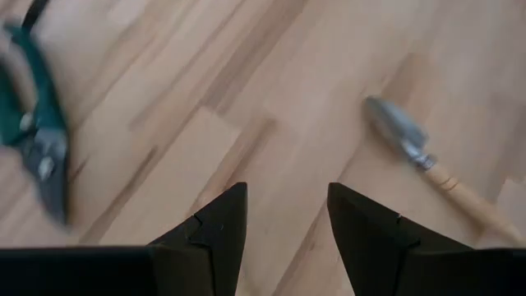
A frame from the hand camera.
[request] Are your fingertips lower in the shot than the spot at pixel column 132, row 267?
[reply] no
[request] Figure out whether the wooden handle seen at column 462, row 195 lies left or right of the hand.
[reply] right
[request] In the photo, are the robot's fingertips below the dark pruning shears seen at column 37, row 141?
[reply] yes
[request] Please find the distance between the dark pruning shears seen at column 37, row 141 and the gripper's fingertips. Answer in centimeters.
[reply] 20.7 centimeters
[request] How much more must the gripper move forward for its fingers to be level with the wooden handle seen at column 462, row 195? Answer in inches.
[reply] 4.1 inches
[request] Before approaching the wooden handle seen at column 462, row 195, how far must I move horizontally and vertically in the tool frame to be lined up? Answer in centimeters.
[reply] right 16.0 centimeters / down 5.9 centimeters
